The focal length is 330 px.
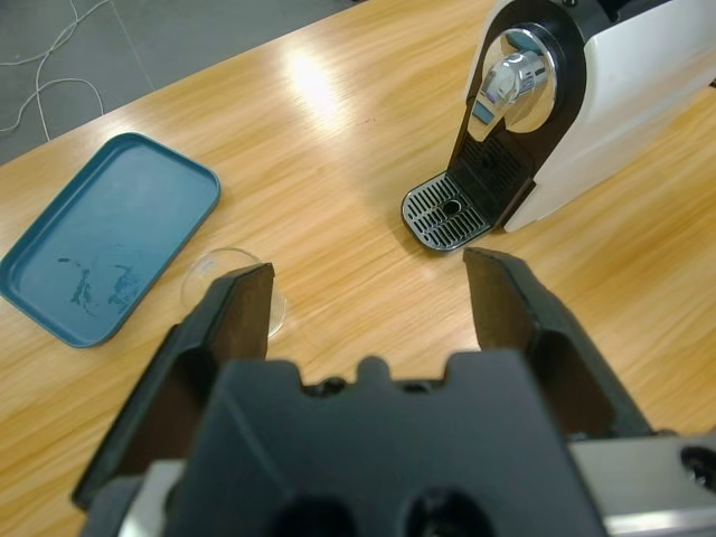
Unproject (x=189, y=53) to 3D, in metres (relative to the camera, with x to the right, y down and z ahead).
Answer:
(-0.819, -1.103, 1.531)

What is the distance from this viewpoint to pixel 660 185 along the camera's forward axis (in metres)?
0.39

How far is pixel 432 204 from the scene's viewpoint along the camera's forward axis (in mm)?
364

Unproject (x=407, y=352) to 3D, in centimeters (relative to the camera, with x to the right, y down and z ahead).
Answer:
(4.3, 6.4, 33.8)

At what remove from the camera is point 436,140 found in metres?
0.42

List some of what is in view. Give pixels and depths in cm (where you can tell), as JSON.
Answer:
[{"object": "metal drip grate", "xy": [454, 212], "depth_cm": 36.0}, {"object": "glass", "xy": [210, 272]}]

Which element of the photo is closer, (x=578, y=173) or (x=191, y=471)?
(x=191, y=471)

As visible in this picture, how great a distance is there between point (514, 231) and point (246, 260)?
0.991 ft

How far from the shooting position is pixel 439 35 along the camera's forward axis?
1.544 feet

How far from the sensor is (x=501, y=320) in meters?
0.10

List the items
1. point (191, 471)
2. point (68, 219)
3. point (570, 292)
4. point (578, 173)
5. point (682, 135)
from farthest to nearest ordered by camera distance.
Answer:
point (682, 135) → point (68, 219) → point (570, 292) → point (578, 173) → point (191, 471)

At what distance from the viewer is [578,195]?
0.39 m

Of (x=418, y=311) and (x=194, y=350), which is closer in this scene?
(x=194, y=350)

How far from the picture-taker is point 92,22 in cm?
162.4

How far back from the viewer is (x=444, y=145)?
0.41 metres

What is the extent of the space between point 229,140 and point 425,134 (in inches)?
9.73

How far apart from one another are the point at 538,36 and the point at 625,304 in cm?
28.2

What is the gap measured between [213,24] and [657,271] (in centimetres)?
205.3
